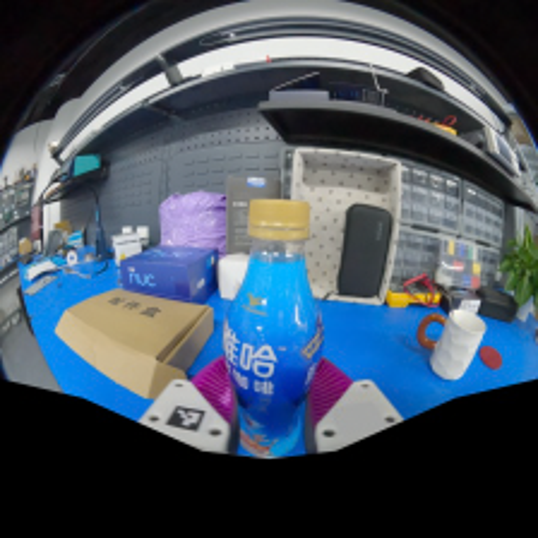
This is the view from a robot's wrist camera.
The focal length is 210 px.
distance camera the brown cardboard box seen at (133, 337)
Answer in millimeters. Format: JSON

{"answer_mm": 211}

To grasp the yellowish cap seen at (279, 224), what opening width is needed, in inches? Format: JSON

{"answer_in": 0.6}

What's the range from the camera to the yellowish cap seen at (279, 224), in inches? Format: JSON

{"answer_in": 3.2}

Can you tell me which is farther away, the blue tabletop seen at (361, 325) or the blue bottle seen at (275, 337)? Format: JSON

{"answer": "blue tabletop"}

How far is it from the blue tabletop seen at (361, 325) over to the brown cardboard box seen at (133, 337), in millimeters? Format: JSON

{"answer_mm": 394}

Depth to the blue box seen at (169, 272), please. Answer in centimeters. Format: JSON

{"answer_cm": 37.7}

